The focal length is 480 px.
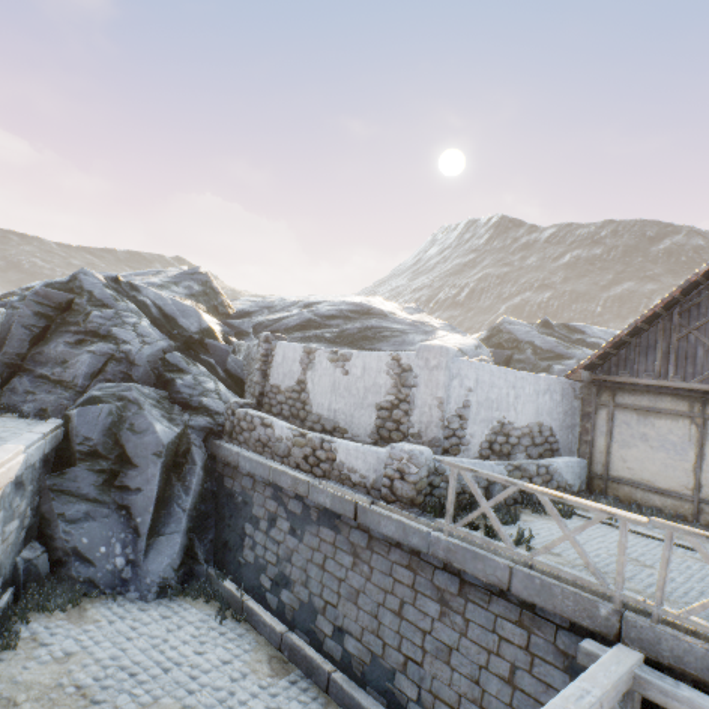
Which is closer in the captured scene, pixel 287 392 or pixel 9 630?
pixel 9 630

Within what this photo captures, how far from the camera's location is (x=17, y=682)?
26.0 ft

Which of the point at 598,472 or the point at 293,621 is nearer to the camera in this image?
the point at 293,621

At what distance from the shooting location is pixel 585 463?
1234 cm

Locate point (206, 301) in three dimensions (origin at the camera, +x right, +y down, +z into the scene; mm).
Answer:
(-7527, -2708, 23760)

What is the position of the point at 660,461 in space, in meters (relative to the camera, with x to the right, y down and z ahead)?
(6.87, 2.40, 11.39)

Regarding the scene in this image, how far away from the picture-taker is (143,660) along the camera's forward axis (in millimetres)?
8971

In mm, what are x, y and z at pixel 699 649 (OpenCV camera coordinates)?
(3760, 3226, 5662)

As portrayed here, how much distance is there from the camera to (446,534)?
26.5 feet

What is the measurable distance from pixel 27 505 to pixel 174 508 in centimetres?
321

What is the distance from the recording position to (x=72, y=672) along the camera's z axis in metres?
8.36

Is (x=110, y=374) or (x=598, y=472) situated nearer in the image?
(x=598, y=472)

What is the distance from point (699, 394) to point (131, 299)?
53.0 ft

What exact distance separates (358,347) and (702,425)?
1541cm

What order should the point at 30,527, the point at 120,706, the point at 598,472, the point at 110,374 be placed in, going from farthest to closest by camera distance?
the point at 110,374, the point at 598,472, the point at 30,527, the point at 120,706

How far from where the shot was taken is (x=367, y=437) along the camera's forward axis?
36.7ft

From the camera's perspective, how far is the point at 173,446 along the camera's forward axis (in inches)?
502

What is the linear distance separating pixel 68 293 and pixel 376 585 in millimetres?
12968

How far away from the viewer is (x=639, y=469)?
11.7m

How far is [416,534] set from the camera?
27.5 ft

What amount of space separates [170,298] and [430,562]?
12833 mm

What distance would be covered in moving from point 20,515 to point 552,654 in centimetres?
1020

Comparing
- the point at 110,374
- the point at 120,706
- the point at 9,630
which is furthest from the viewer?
the point at 110,374
